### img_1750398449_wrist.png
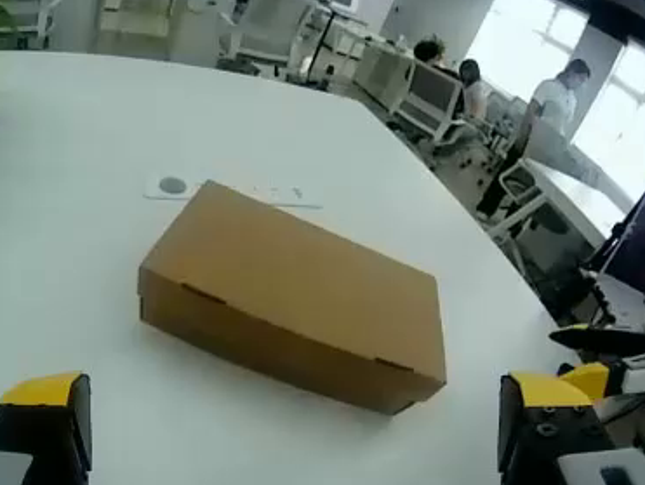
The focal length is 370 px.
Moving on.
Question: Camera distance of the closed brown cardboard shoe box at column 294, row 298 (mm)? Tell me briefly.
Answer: About 325 millimetres from the camera.

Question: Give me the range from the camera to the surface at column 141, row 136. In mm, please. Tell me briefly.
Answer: Around 568 millimetres.

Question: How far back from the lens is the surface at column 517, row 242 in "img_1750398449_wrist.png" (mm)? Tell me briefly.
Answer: Looks like 2531 millimetres.

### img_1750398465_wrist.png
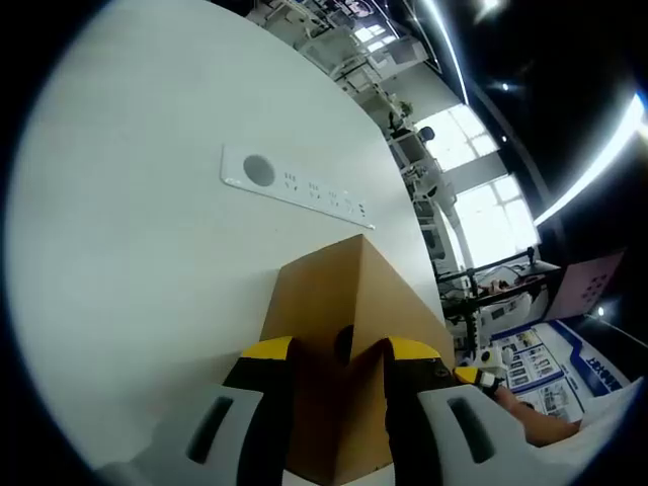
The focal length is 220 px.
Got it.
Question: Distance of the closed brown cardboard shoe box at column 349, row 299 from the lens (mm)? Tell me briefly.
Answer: Roughly 117 millimetres from the viewpoint.

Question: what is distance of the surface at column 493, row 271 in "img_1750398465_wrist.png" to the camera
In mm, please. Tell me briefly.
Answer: Roughly 1432 millimetres from the viewpoint.

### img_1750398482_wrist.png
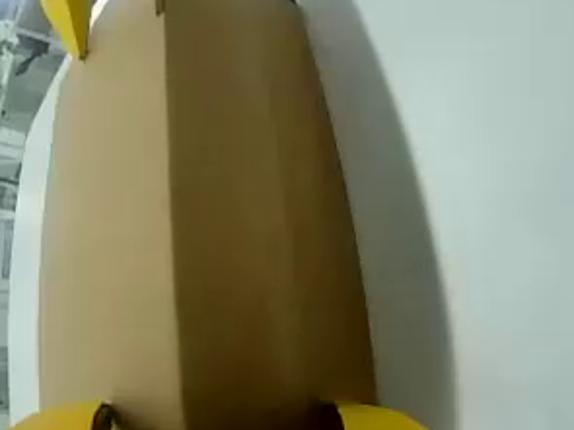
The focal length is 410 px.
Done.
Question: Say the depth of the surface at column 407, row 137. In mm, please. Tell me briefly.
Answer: 163 millimetres, roughly.

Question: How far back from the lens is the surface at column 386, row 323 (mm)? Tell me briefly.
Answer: Around 155 millimetres.

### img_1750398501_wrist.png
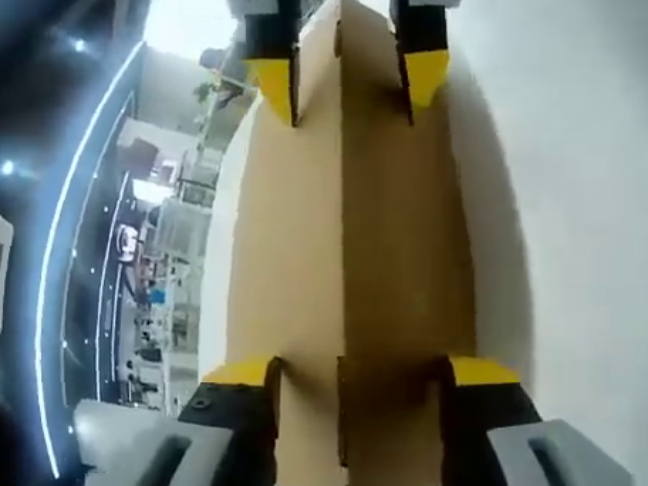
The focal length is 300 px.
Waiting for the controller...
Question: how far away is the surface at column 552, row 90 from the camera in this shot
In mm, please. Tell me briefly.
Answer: Roughly 115 millimetres from the viewpoint.

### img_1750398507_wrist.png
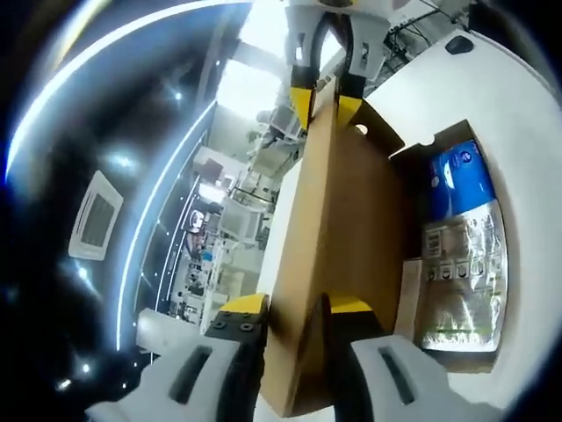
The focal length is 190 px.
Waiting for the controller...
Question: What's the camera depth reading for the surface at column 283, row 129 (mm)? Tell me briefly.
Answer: Estimated at 2681 millimetres.

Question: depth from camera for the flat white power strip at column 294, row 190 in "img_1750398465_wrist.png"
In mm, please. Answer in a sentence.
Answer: The depth is 258 millimetres.

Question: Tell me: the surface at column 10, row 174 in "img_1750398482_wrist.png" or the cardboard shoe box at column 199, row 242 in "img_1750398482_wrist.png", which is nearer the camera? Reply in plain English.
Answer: Going with the cardboard shoe box at column 199, row 242 in "img_1750398482_wrist.png".

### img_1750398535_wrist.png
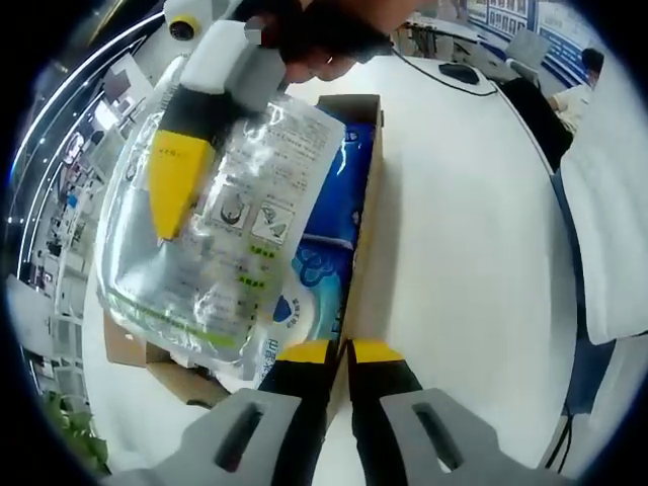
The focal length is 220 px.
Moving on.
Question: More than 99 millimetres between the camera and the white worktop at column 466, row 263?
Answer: Yep.

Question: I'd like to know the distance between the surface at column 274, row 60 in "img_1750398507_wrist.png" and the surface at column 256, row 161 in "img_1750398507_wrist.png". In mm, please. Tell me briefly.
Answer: Somewhere around 2536 millimetres.

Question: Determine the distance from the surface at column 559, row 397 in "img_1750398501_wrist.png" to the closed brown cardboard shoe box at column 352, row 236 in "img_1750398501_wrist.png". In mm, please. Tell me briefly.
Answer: Estimated: 124 millimetres.

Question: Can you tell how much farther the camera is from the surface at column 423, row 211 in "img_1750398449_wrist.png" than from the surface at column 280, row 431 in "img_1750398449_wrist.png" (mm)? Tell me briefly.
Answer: About 460 millimetres.

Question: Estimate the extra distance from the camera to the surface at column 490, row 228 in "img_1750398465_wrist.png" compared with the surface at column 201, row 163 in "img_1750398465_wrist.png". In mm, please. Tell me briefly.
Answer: About 3876 millimetres.

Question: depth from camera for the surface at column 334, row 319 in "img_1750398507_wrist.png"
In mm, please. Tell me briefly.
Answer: 76 millimetres from the camera.

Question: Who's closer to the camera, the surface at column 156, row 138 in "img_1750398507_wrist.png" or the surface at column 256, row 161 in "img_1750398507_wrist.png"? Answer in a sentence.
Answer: The surface at column 156, row 138 in "img_1750398507_wrist.png" is nearer the lens.

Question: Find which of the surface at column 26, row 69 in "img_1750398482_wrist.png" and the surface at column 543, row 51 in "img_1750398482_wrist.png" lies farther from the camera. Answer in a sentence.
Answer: That would be the surface at column 26, row 69 in "img_1750398482_wrist.png".

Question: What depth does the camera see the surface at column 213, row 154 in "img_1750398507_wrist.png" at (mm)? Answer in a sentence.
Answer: I'd estimate 5264 millimetres.

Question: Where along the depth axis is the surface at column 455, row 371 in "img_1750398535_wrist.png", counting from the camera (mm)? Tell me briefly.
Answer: 144 millimetres from the camera.

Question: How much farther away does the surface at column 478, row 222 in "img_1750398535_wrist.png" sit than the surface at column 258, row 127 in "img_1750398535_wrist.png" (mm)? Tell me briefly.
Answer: By about 105 millimetres.

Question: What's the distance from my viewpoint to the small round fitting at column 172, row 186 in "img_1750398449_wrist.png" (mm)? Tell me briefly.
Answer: 506 millimetres.

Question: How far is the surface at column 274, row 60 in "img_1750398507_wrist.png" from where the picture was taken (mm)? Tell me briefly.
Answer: Around 3192 millimetres.

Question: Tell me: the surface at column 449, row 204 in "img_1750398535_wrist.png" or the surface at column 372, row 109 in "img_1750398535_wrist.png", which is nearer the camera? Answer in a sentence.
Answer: The surface at column 372, row 109 in "img_1750398535_wrist.png" is the nearer one.

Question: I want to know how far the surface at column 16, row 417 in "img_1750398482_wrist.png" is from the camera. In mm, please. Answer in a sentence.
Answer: That's 613 millimetres.

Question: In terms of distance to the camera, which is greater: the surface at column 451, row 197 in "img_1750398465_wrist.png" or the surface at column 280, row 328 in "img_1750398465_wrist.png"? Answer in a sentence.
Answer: The more distant is the surface at column 451, row 197 in "img_1750398465_wrist.png".

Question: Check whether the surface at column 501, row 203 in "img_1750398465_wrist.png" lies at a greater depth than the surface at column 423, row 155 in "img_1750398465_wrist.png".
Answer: Yep.

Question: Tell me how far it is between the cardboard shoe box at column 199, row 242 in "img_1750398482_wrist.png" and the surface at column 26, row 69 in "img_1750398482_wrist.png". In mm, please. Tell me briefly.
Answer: Estimated: 4099 millimetres.

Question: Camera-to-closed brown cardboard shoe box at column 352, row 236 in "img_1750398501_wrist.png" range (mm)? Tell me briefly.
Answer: 108 millimetres, roughly.

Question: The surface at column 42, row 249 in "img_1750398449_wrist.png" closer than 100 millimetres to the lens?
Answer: Nope.

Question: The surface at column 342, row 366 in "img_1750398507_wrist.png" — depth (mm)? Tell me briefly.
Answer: 47 millimetres, roughly.

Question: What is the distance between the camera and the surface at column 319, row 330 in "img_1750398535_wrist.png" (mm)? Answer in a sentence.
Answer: That's 129 millimetres.

